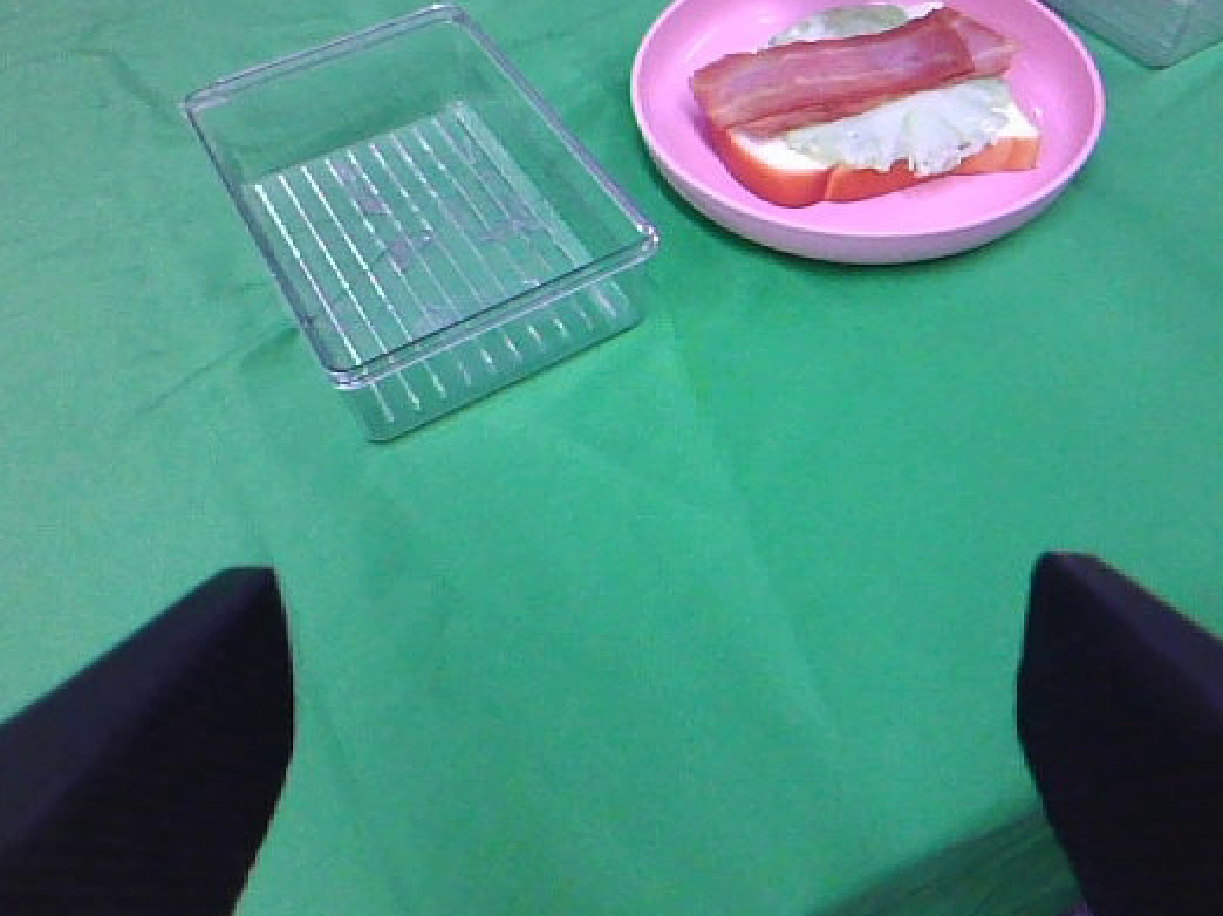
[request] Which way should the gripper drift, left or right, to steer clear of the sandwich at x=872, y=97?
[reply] Left.
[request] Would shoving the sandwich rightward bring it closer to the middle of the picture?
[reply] No.
